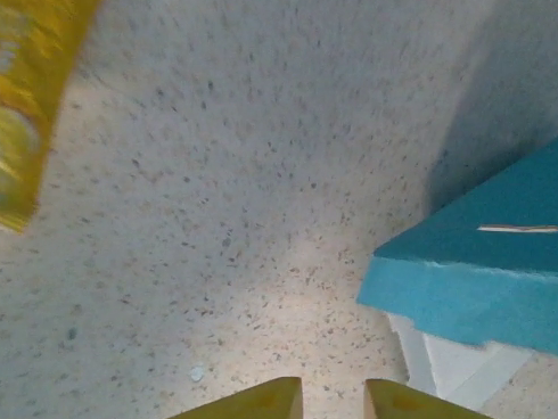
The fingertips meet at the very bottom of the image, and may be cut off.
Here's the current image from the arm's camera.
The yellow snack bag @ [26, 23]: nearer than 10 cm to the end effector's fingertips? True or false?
false
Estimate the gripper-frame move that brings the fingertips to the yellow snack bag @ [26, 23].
left: 12.6 cm, up: 7.0 cm, forward: 12.9 cm
